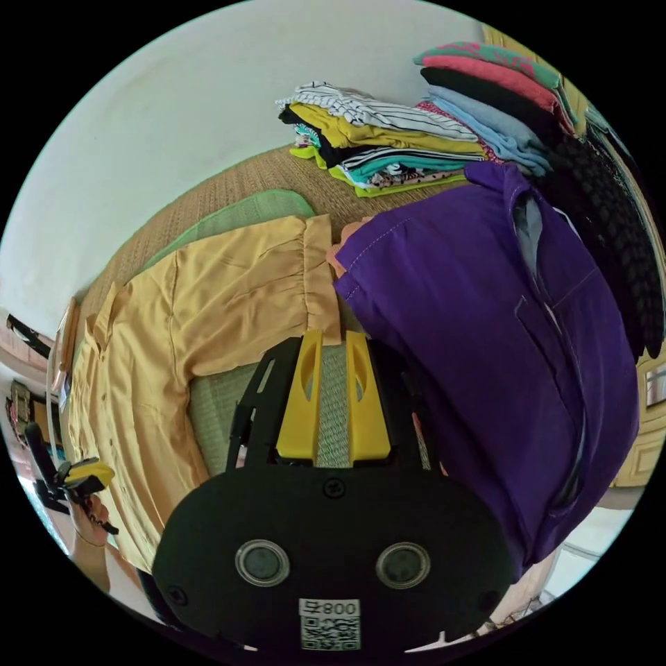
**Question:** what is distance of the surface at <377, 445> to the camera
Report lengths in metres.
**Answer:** 0.061 m

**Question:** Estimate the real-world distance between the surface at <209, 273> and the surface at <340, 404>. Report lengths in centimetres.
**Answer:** 28.6 cm

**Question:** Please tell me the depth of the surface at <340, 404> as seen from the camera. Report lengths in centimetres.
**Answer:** 19.6 cm

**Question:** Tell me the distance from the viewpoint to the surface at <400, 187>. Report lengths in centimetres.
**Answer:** 28.7 cm

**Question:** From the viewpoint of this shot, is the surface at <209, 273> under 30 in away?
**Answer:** yes

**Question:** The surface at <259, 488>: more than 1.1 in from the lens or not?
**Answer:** yes

